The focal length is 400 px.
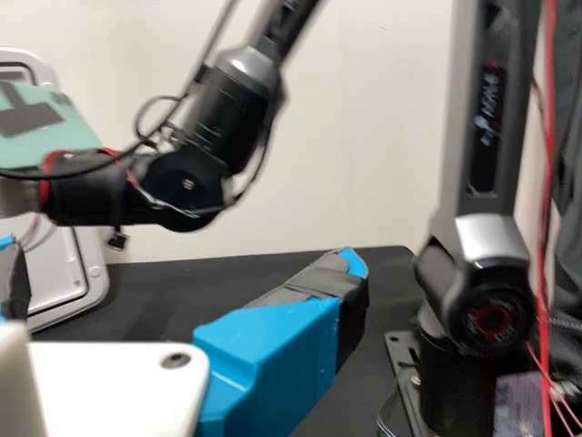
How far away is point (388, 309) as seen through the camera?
1.741ft

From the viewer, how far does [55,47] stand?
63.0 centimetres

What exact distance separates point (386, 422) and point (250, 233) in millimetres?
433

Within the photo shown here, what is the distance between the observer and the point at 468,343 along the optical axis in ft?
0.866

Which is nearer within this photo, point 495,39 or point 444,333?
point 495,39

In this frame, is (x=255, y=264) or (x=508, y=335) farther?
(x=255, y=264)

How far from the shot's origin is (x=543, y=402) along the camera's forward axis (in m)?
0.289

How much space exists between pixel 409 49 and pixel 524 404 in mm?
534

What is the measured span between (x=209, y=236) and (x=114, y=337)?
252 mm

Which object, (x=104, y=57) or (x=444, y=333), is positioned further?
(x=104, y=57)

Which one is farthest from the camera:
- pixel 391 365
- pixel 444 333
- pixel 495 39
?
pixel 391 365

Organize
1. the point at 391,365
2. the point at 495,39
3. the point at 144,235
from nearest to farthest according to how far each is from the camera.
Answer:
the point at 495,39 → the point at 391,365 → the point at 144,235

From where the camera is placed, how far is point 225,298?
1.953ft

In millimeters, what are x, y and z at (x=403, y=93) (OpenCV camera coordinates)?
(186, -205, 665)

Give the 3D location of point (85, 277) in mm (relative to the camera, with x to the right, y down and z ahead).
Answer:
(-289, 82, 585)

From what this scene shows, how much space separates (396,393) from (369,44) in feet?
1.674

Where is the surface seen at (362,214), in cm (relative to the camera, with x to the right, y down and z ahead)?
(13.1, -1.0, 72.0)

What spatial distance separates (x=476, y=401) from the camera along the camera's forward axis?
0.950ft

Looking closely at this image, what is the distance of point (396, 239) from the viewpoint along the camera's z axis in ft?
2.413

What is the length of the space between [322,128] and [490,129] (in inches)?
17.68

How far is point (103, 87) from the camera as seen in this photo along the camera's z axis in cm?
64.9

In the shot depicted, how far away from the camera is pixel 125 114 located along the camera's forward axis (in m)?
0.664

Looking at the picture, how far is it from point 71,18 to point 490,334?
68.8cm
